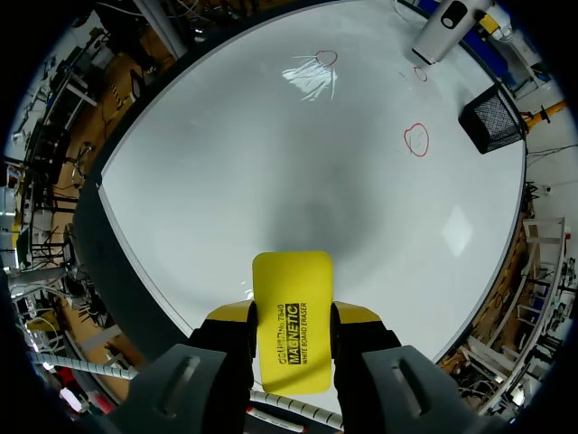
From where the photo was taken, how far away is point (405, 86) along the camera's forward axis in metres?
0.181

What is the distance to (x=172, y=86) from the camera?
0.616 feet

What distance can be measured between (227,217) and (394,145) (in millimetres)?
194

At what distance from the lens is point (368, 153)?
0.586 ft

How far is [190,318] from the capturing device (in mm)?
177

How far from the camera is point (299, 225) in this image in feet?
0.583

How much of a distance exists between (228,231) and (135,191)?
0.490 feet

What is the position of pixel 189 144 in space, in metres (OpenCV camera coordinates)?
(-0.120, -0.088, 0.183)

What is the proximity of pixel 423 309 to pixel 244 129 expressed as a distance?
0.291 metres

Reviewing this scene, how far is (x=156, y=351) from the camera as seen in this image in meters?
0.176

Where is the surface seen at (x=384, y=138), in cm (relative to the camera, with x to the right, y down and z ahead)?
(10.0, -9.1, 17.9)

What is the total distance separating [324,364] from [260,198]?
5.87 inches

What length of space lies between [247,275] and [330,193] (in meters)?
0.113

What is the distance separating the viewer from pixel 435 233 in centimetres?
17.4

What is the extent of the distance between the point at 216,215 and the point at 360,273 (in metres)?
0.155

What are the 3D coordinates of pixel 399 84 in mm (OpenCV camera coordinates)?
(146, -187, 181)

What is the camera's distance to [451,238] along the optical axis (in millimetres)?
174

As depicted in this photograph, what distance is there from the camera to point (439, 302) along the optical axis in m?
0.171
